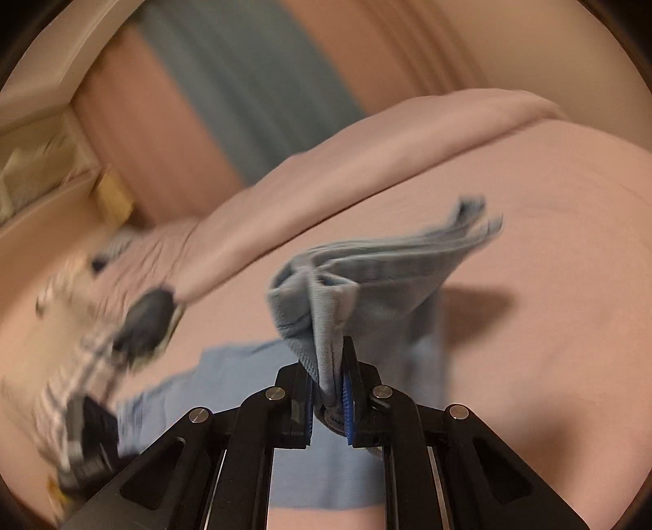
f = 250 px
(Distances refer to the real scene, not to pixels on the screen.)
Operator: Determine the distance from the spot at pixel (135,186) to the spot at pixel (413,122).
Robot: 1.647 m
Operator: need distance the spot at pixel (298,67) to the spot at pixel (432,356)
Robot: 1.443 m
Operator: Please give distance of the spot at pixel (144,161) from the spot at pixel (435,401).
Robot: 1.784 m
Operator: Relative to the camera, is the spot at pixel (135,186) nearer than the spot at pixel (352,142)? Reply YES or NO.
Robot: NO
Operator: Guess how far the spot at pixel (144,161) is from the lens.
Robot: 1.157 m
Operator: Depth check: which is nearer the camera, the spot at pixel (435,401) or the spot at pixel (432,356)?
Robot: The spot at pixel (435,401)
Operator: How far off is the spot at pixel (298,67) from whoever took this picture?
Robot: 0.983 m
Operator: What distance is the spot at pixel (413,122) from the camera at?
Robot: 0.550 m
